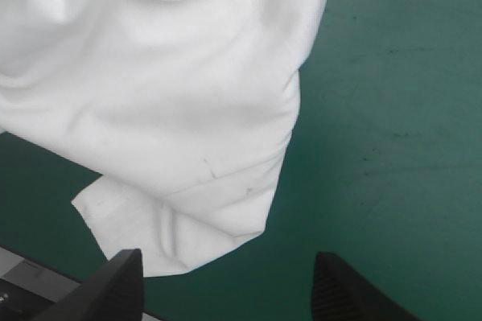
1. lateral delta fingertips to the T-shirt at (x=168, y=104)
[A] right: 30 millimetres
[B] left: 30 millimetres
B
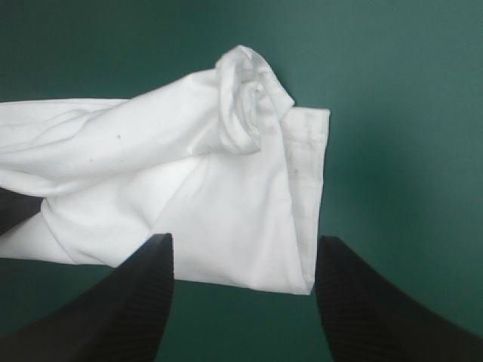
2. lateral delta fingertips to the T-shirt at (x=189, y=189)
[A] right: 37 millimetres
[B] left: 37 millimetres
B
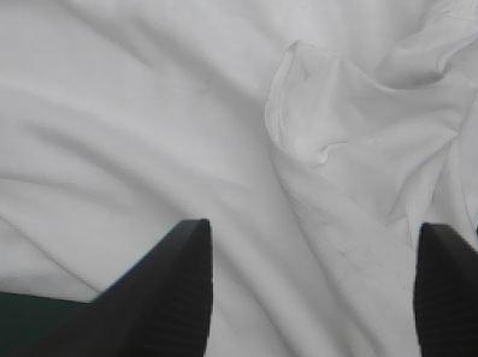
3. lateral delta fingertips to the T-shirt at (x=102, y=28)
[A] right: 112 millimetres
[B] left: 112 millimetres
B
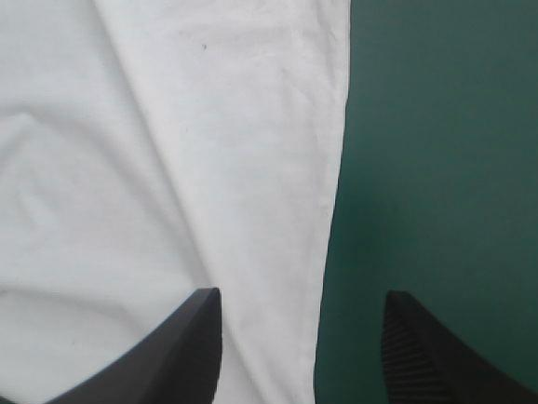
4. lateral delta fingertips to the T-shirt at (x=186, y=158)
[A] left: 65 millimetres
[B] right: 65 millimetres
A
